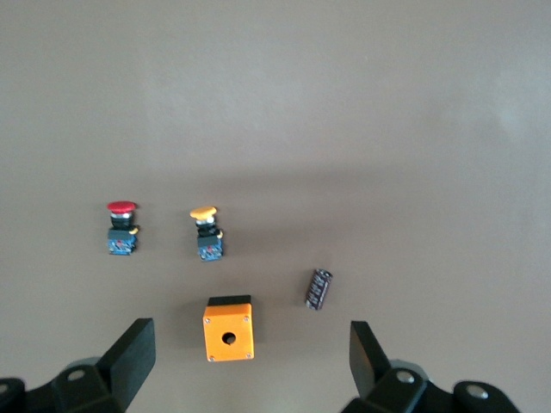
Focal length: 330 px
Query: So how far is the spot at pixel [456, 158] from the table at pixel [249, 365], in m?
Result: about 0.497 m
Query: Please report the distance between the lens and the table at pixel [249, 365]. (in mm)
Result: about 593 mm
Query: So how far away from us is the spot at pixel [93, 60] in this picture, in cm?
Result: about 46.3 cm
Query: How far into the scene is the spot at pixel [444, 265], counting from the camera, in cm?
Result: about 57.1 cm
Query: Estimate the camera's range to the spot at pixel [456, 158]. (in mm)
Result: about 529 mm
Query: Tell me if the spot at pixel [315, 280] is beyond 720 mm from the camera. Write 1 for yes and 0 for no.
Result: 0
